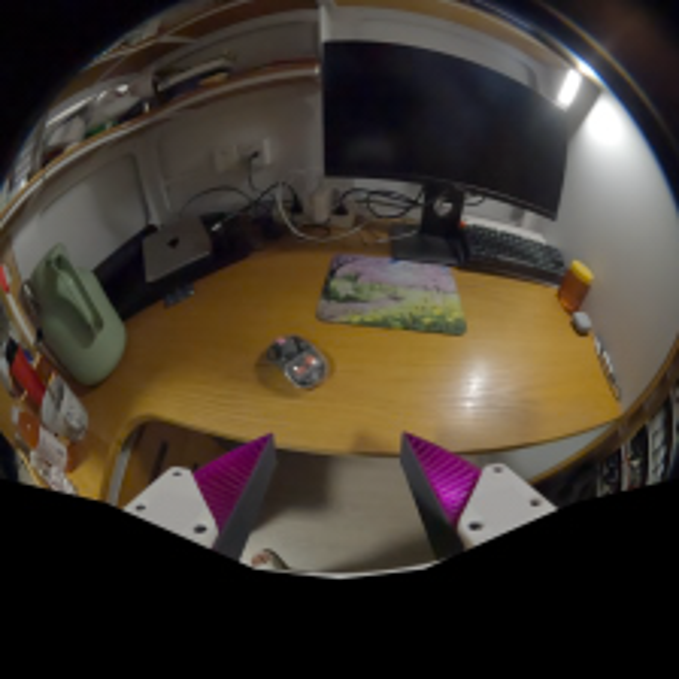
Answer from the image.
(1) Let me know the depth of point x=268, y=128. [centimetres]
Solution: 55.4 centimetres
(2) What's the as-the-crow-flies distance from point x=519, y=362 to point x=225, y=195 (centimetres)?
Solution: 92.4 centimetres
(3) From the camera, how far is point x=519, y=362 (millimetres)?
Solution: 384 millimetres
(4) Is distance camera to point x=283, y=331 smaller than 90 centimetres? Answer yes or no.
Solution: yes
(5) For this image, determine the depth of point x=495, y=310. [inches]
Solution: 18.4 inches
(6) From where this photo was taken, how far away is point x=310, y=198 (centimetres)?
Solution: 60.1 centimetres
